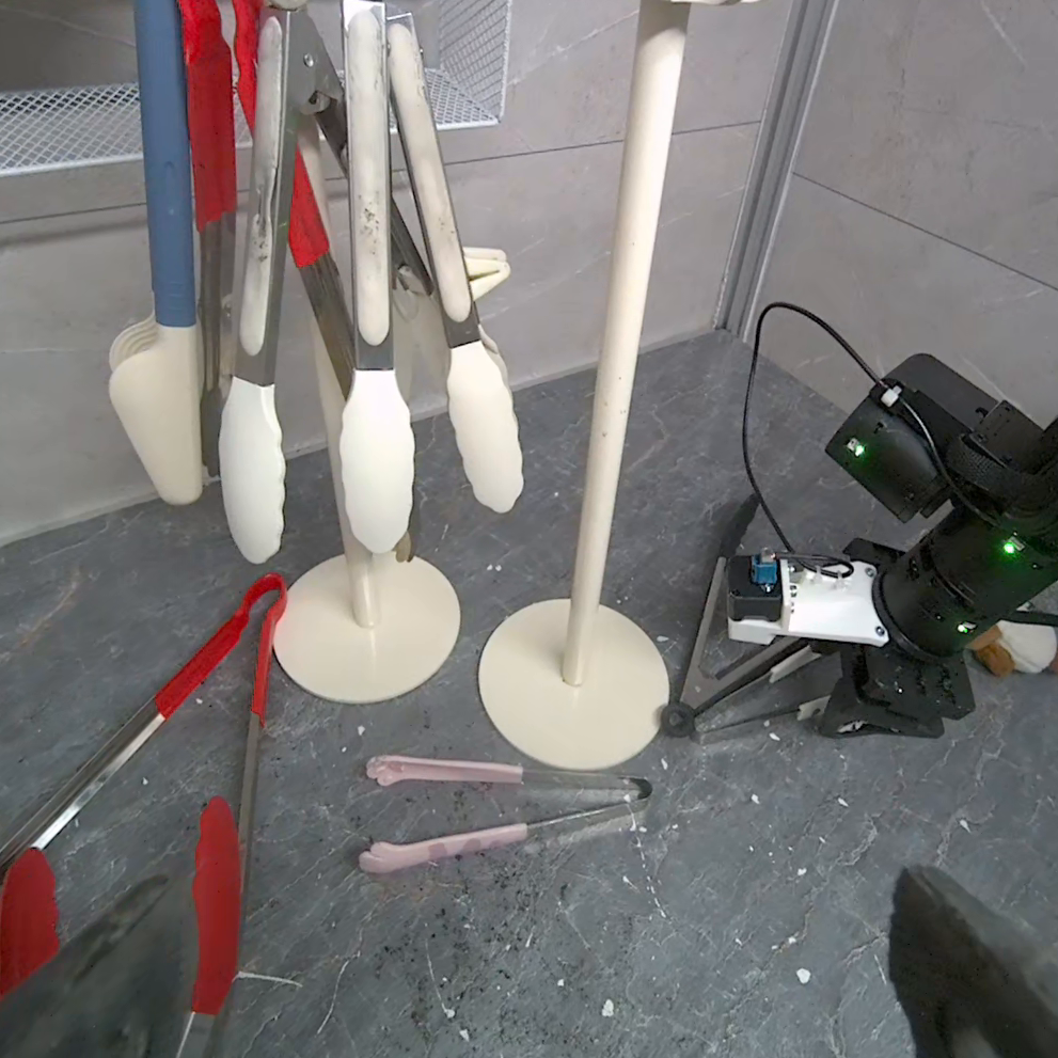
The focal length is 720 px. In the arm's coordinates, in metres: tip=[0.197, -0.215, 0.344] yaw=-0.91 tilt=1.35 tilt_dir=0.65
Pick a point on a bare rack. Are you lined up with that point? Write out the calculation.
Bare rack: at (611, 368)
Going straight down, the gripper lands: below the image
Offset right in the image ≈ 0.042 m
Offset up in the image ≈ 0.292 m
Image right, in the arm's axes = (cos(yaw), sin(yaw)) = (cos(-0.91), sin(-0.91)) = (0.614, -0.790)
Image up, in the arm's axes = (-sin(yaw), cos(yaw)) = (0.790, 0.614)
Move = offset right × image right + offset up × image up = 0.042 × (0.614, -0.790) + 0.292 × (0.790, 0.614) = (0.256, 0.146) m
Target = tip + move = (0.197, -0.215) + (0.256, 0.146) = (0.453, -0.069) m
Distance to move = √(0.256² + 0.146²) = 0.295 m
Lined up (within 0.02 m)? 0.295 ≥ 0.02, so no
